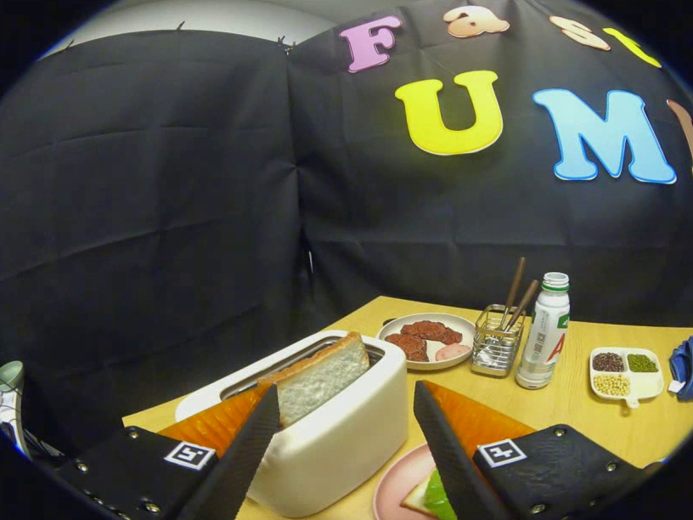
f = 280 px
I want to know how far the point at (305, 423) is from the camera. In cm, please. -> ~15.1 centimetres
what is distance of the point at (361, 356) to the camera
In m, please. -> ~0.228 metres
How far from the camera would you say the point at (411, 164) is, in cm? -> ~73.7 centimetres
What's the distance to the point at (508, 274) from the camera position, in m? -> ~0.607 metres
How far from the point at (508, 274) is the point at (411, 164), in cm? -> ~43.1 centimetres
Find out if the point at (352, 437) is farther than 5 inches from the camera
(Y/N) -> Y
